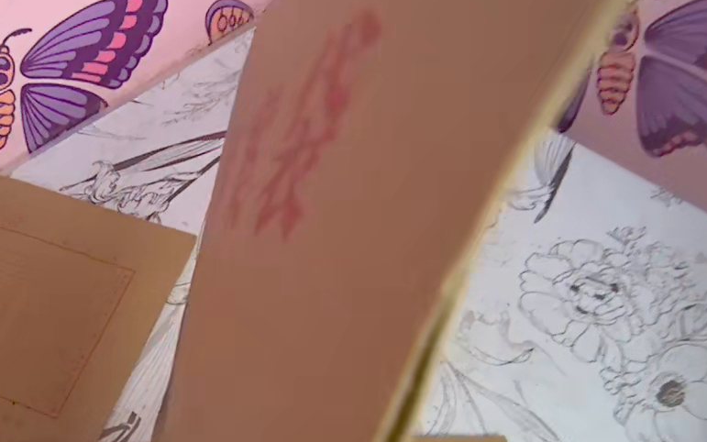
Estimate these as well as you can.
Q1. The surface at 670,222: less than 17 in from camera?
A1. nope

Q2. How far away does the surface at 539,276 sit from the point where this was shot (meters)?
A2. Estimated at 0.547 m.

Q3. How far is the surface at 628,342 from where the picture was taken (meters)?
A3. It's 0.518 m away.

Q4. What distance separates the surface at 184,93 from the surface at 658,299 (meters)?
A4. Close to 0.446 m.

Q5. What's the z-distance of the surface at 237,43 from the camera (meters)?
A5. Maybe 0.705 m.

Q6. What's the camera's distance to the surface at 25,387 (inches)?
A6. 15.8 in, roughly.

